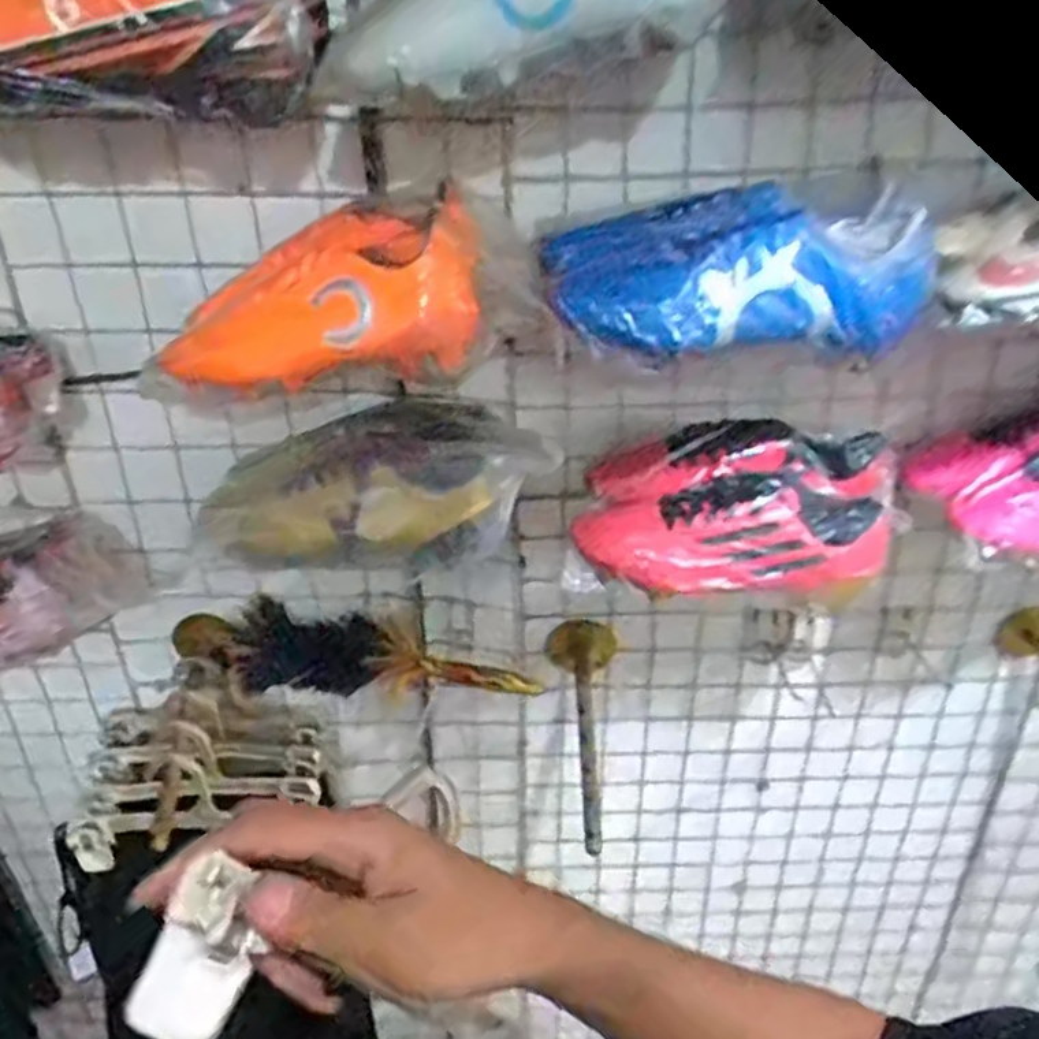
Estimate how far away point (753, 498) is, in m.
0.718
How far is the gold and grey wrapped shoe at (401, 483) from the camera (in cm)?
76.4
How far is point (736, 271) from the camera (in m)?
0.615
